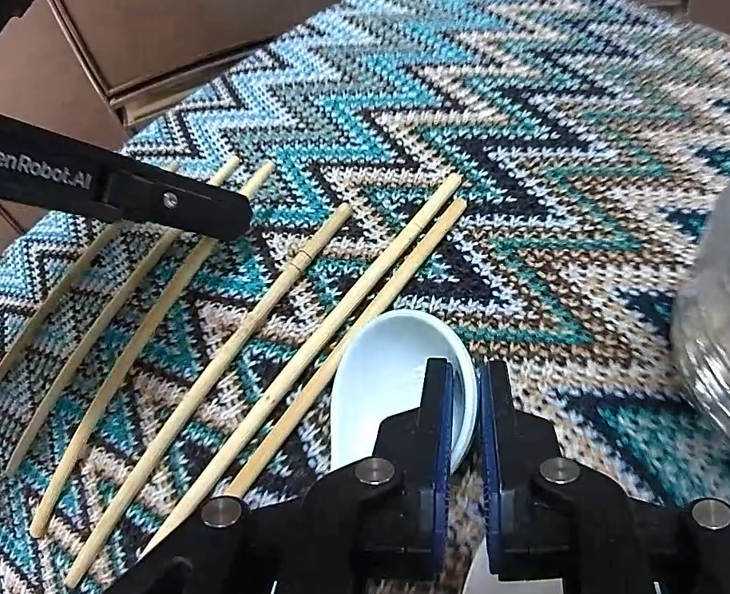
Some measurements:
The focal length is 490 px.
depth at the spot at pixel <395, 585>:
125 millimeters
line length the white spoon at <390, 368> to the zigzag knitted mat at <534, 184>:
96 millimeters
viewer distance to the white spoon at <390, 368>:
137 millimeters
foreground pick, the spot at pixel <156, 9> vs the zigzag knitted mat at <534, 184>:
the zigzag knitted mat at <534, 184>
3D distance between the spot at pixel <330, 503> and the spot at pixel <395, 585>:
75 millimeters
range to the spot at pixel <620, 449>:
126 millimeters
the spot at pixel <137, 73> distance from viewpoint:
392 millimeters
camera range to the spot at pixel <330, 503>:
72 millimeters
